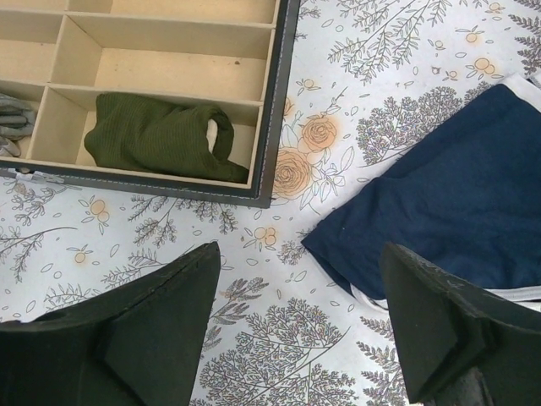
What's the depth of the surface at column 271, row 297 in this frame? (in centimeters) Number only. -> 27.4
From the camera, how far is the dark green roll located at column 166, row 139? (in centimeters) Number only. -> 24.3
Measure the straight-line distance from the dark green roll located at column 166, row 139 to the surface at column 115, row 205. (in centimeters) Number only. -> 9.7
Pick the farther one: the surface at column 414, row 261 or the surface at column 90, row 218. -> surface at column 90, row 218
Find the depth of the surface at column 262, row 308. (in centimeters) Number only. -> 27.3
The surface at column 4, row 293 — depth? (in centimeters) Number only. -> 31.0
